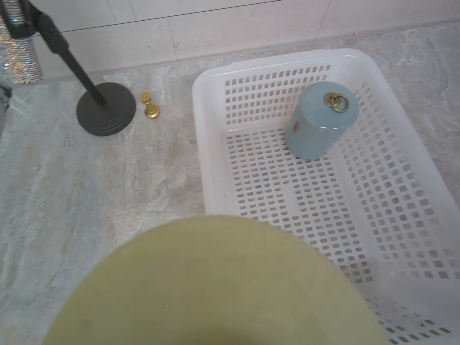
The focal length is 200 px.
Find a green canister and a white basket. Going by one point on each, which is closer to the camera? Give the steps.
Green canister: at (327, 109), depth ~ 26.4 cm
White basket: at (364, 201), depth ~ 29.8 cm
Compare the depths: 26.4 < 29.8
Closer to the camera: green canister
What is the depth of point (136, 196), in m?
0.332
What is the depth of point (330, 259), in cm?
28.8
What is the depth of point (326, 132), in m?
0.261
